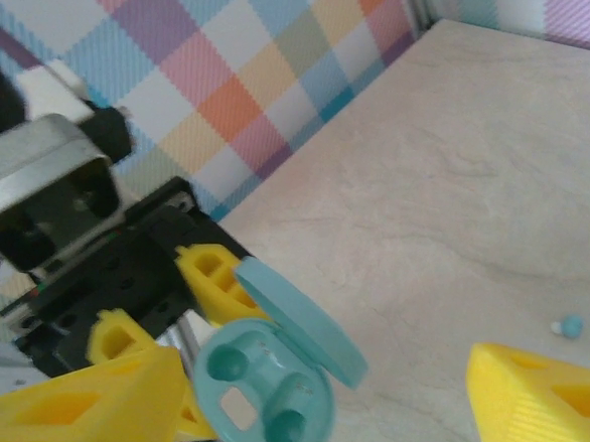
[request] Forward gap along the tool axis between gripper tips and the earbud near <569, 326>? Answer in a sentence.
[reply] Along where the gripper points, the separation between its tips and the earbud near <569, 326> is 22.4 cm.
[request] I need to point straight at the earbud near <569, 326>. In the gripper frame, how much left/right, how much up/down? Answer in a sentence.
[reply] It's 23.8 cm right and 18.8 cm down in the gripper's frame.
